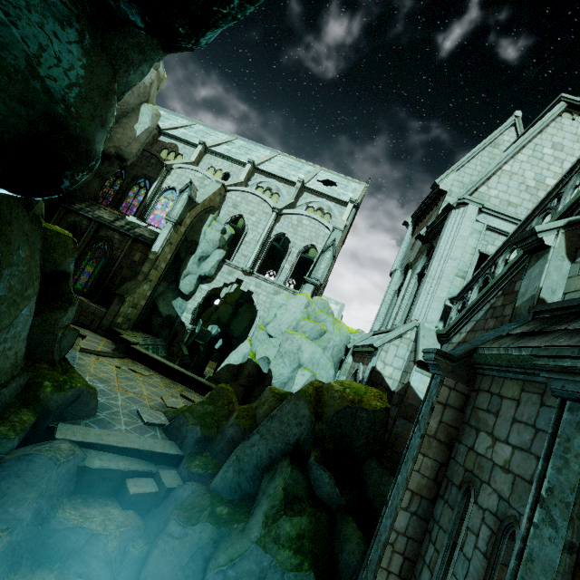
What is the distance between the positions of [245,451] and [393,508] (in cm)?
412

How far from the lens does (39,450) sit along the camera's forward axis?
6723 millimetres

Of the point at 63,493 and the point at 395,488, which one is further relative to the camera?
the point at 63,493

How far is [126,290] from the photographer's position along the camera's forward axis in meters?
20.5

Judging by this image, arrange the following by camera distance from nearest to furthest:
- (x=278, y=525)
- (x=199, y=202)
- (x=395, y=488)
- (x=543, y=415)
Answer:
(x=543, y=415)
(x=395, y=488)
(x=278, y=525)
(x=199, y=202)

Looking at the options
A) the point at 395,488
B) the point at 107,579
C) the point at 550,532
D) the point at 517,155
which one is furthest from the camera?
the point at 517,155

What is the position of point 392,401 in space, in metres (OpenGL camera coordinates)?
(3.61, -3.89, -10.17)

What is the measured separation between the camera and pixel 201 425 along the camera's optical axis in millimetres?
9797

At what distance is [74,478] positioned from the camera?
721 centimetres

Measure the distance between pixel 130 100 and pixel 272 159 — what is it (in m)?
15.7

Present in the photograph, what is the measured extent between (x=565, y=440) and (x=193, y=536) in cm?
741

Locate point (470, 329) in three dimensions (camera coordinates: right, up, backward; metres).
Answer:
(5.35, -1.17, -8.58)

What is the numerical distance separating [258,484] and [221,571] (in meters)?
1.95

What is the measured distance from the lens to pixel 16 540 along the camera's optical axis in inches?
236

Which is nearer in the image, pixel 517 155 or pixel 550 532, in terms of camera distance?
pixel 550 532

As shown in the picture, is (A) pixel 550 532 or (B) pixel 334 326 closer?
(A) pixel 550 532

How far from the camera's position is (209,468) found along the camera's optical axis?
8.78 meters

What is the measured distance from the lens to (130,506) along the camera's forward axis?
763 centimetres

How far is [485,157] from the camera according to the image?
1574cm

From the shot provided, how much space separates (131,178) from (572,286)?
3288 centimetres

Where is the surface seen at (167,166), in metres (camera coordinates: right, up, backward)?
(-11.77, 11.86, -27.80)

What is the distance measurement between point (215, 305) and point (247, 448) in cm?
3268

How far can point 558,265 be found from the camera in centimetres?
589
